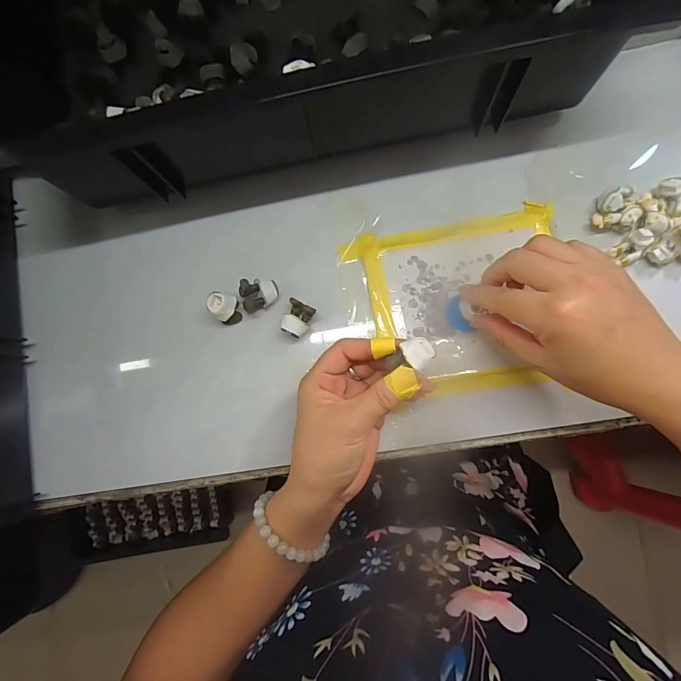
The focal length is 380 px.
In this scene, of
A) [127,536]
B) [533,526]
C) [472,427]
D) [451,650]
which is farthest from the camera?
[127,536]

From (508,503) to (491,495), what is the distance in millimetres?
18

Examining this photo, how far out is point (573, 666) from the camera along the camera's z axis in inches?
7.22

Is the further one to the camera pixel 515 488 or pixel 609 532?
pixel 609 532

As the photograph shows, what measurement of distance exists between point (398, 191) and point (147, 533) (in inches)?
46.86

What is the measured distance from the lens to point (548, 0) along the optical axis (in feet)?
0.926

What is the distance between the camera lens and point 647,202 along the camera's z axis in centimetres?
28.2

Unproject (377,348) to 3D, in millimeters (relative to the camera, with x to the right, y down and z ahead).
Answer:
(24, 5, 246)

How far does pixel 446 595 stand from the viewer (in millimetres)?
236

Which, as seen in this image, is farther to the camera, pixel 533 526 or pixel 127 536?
pixel 127 536

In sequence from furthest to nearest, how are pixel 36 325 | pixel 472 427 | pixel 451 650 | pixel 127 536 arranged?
pixel 127 536 → pixel 36 325 → pixel 472 427 → pixel 451 650

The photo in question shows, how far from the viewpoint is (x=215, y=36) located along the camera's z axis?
0.319 meters

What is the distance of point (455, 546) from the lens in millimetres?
277

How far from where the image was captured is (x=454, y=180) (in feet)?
1.036

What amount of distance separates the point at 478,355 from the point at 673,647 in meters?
1.124

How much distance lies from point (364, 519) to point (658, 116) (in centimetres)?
43.1

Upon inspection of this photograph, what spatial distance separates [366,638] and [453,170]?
0.338 metres

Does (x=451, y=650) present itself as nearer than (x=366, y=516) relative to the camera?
Yes

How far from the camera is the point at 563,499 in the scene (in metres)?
1.032

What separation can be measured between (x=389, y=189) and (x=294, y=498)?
0.255 m

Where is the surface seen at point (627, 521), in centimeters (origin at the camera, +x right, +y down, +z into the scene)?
(72.0, 45.5, 94.4)

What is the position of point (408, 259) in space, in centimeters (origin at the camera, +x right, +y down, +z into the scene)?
(5.5, -6.6, 30.6)

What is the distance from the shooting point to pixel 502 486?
411 millimetres
